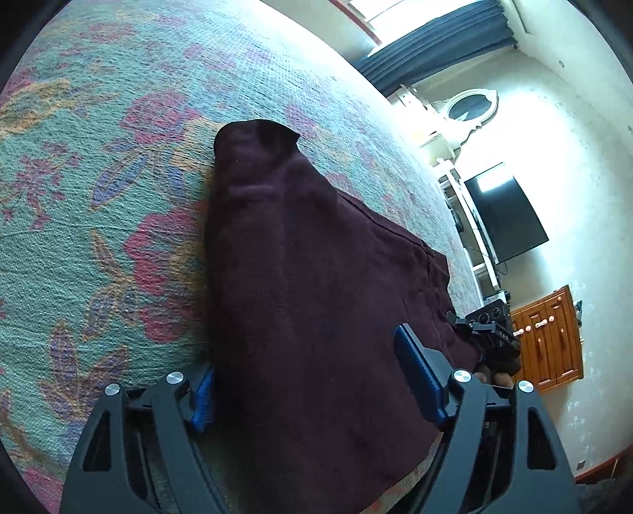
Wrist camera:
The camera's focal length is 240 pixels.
### From the camera, how far is point (507, 162), in cm? Roughly is fine. Spell it out.
One hundred forty-nine centimetres.

### Can you see the dark maroon pants? Yes or no?
Yes.

